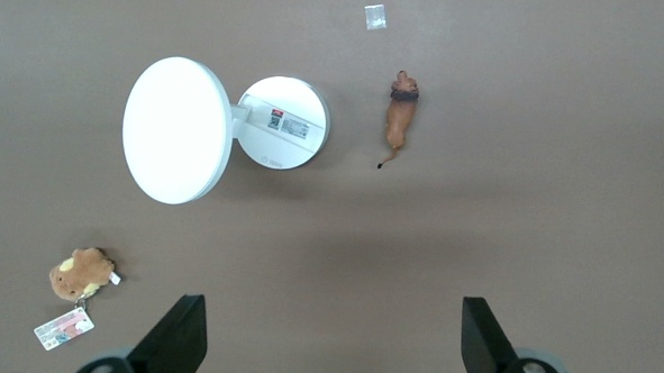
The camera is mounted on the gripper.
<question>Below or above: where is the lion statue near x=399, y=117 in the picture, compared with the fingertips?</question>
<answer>above</answer>
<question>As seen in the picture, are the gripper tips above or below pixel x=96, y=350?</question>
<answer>above</answer>
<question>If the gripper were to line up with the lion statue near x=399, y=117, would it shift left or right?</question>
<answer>right</answer>
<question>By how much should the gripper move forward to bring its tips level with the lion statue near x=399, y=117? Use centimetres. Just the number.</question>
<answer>35.6</answer>
